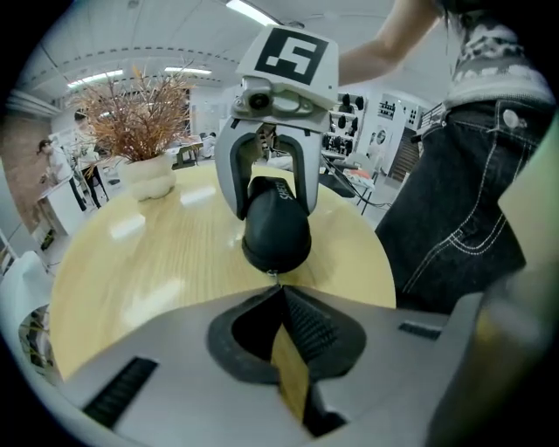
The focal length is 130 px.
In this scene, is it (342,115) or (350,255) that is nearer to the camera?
(350,255)

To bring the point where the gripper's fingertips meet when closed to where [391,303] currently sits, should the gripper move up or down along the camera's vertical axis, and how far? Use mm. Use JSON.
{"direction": "down", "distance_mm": 36}

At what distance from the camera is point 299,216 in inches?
4.75

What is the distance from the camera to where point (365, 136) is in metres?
2.154

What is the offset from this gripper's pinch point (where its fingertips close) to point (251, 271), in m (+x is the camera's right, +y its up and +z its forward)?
(-0.037, 0.003, 0.016)

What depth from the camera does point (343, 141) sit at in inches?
84.39

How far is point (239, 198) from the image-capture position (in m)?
0.136

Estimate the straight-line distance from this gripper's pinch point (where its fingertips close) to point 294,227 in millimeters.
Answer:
48

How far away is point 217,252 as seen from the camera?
0.138 m

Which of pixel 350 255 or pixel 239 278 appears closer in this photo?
pixel 239 278

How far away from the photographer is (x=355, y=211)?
0.254m

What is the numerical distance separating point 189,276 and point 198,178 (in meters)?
0.283

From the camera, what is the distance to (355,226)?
0.690 feet

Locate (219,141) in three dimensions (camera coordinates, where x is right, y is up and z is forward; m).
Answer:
(-0.063, 0.083, 0.118)

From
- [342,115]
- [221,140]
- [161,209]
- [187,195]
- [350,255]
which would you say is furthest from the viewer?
[342,115]

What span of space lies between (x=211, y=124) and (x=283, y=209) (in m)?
5.465

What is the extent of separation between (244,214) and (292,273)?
0.272 ft

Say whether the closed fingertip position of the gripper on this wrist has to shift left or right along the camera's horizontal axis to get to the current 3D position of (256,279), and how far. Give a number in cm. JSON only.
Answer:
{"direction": "left", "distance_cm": 3.1}

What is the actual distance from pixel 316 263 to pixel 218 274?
0.346 ft

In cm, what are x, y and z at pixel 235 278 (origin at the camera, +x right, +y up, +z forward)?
(-4.3, -5.5, 11.7)

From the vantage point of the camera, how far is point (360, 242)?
0.180 meters

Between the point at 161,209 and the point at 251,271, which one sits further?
the point at 161,209

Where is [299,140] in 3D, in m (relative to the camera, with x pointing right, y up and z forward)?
(0.019, 0.083, 0.120)

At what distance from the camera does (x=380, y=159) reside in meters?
3.693

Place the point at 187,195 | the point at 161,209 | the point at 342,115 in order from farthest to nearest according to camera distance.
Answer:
1. the point at 342,115
2. the point at 187,195
3. the point at 161,209

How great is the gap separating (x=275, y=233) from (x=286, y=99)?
0.410 feet

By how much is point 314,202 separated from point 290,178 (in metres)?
0.249
